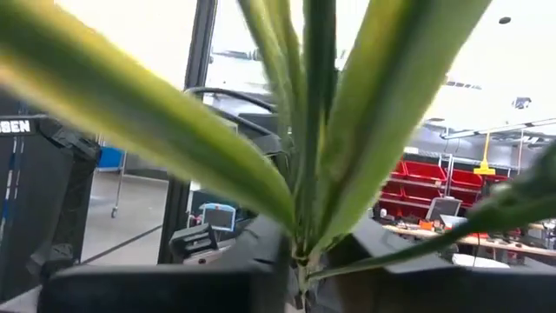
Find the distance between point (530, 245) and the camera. About 2.96m.
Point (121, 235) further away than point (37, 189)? Yes.
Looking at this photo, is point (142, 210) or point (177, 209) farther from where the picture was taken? Point (142, 210).
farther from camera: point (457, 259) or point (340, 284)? Point (457, 259).
